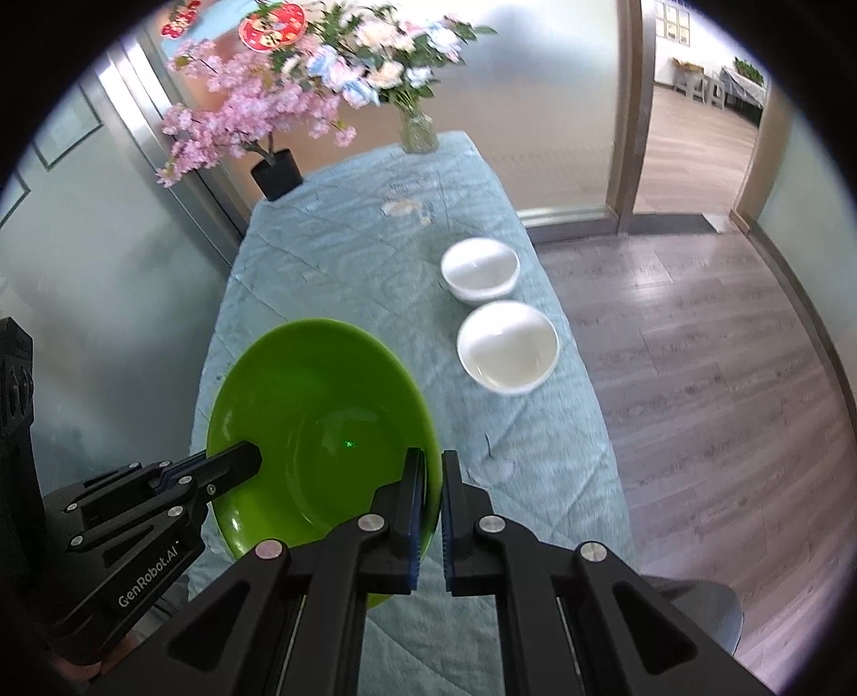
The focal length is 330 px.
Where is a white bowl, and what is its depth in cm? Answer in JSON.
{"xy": [480, 269], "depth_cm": 42.5}
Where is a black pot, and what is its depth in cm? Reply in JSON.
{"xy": [278, 180], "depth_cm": 69.2}
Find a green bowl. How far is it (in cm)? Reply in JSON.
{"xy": [320, 395], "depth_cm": 15.6}
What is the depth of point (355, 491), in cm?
15.2
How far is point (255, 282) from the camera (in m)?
0.568
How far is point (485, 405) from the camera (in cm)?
36.8
